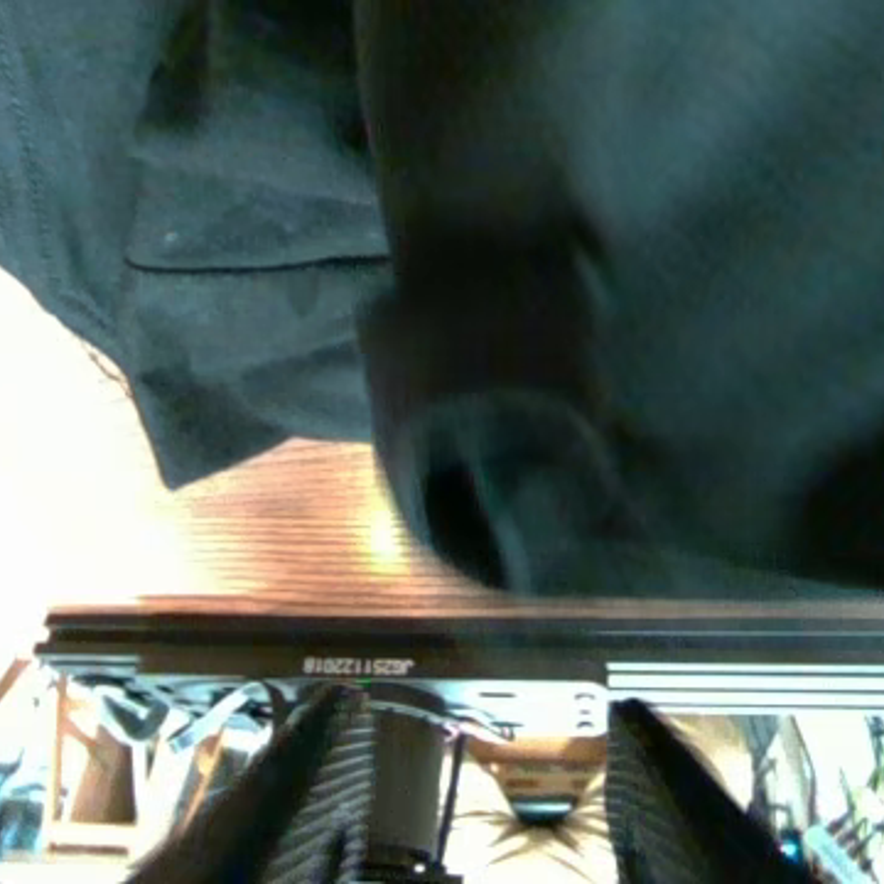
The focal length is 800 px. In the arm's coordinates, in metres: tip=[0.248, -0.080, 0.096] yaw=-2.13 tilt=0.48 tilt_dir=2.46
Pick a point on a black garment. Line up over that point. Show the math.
Black garment: at (818, 320)
Spot straight below the gripper: (520, 250)
Offset right in the picture ≈ 0.063 m
Offset up in the picture ≈ -0.022 m
Picture right, in the arm's axes = (cos(yaw), sin(yaw)) = (cos(-2.13), sin(-2.13)) = (-0.531, -0.848)
Picture up, in the arm's axes = (-sin(yaw), cos(yaw)) = (0.848, -0.531)
Move = offset right × picture right + offset up × picture up = 0.063 × (-0.531, -0.848) + (-0.022) × (0.848, -0.531) = (-0.052, -0.042) m
Goal = tip + move = (0.248, -0.080) + (-0.052, -0.042) = (0.196, -0.122) m
Distance to move = √((-0.052)² + (-0.042)²) = 0.067 m
Lined up already (within 0.02 m)? 0.067 ≥ 0.02, so no
